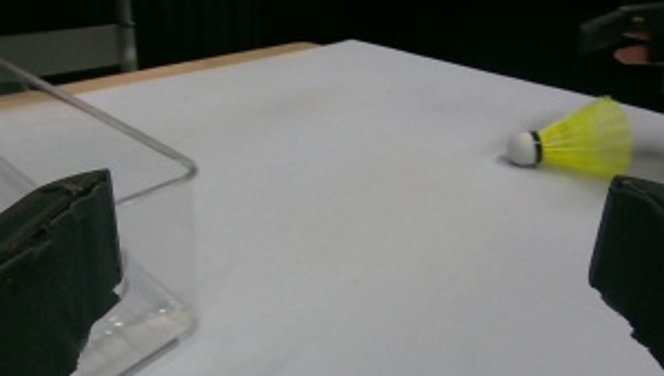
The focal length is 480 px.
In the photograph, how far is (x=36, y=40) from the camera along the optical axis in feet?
4.046

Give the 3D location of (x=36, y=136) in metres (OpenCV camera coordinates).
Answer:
(-0.167, -0.029, 0.261)

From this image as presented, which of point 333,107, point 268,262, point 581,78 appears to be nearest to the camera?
point 268,262

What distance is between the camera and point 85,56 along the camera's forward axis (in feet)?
4.352

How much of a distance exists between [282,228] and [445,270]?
9.5cm

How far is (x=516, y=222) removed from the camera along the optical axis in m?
0.320

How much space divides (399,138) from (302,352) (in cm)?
25.3

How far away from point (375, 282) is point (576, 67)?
62.7cm

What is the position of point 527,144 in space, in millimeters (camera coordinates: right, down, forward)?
(154, -34, 385)

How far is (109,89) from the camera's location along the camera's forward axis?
45.4 centimetres

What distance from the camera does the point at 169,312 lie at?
19.3cm

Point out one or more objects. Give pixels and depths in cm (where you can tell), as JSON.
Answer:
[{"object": "shuttlecock", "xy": [576, 140], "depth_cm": 38.2}, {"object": "tray", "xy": [7, 195]}]

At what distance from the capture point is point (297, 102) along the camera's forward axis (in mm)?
474

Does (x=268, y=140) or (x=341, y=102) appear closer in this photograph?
(x=268, y=140)

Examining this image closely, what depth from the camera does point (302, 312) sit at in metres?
0.226

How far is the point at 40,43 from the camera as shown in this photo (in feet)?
4.079

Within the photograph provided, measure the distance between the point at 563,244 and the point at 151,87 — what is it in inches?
15.42

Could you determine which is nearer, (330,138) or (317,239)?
(317,239)
